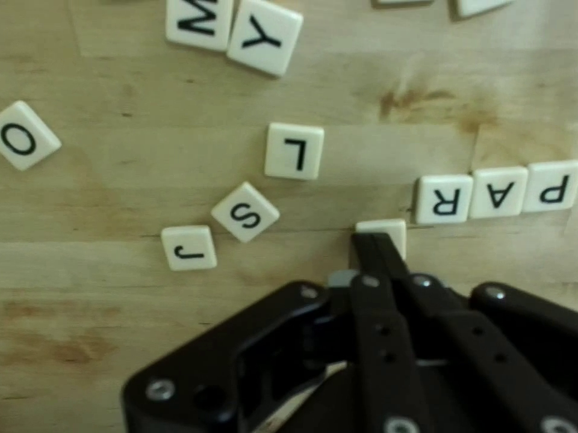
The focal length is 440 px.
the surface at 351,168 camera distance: 159 mm
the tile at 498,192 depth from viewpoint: 160 mm
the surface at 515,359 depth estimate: 88 mm
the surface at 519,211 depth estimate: 164 mm
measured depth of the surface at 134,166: 158 mm
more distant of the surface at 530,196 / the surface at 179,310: the surface at 179,310
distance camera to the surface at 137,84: 143 mm
